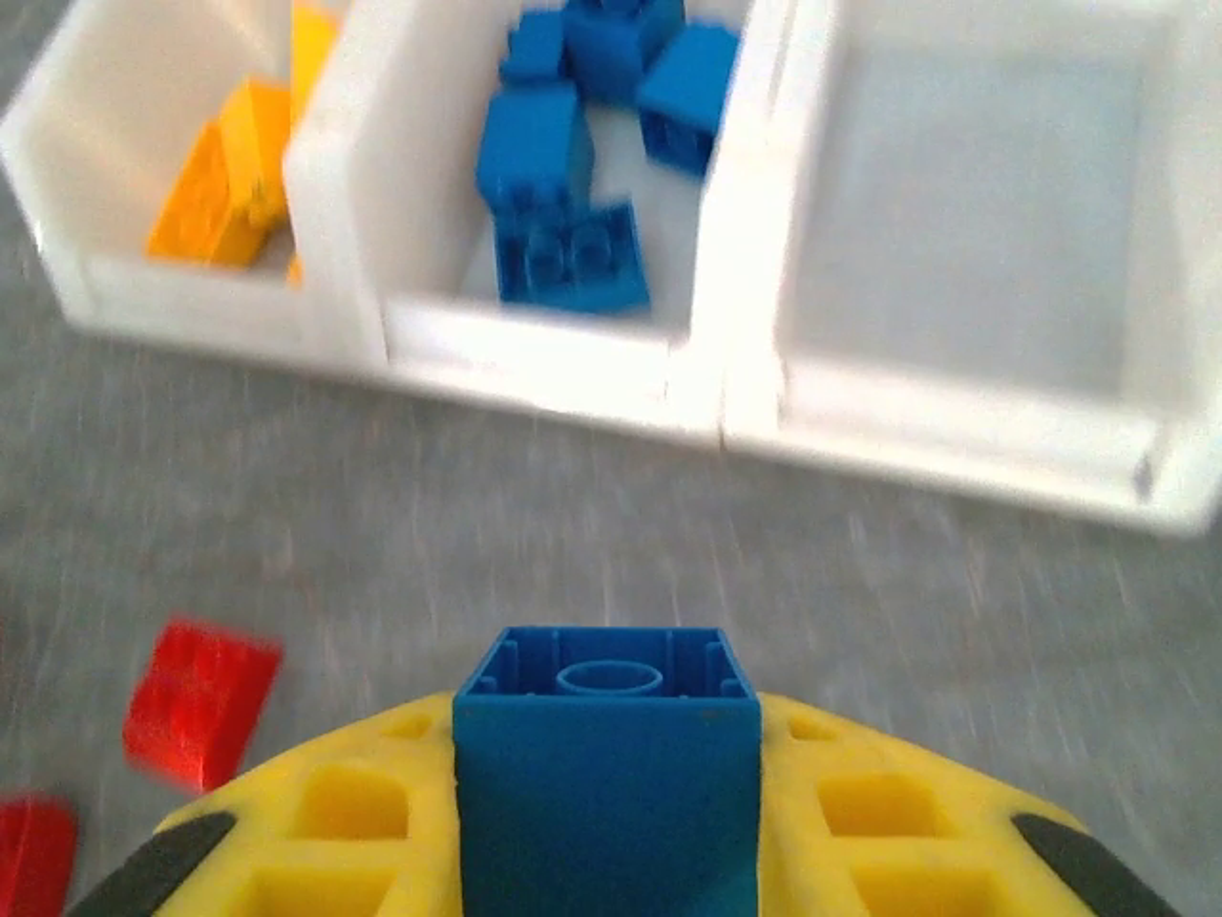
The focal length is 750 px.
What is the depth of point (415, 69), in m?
0.225
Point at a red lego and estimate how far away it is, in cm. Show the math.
Location: (201, 702)
Edge pixels: (166, 778), (227, 630)
Size in the image = √((227 − 166)² + (778 − 630)²) = 160 px
Physical size ≈ 4.7 cm
Depth = focal length × physical size ÷ size in the image = 750 × 4.7 ÷ 160 = 22.0 cm
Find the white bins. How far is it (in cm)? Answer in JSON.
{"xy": [556, 365], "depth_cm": 21.6}
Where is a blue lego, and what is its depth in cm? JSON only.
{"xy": [608, 767], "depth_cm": 7.1}
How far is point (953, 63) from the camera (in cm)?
26.6
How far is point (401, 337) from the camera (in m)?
0.229
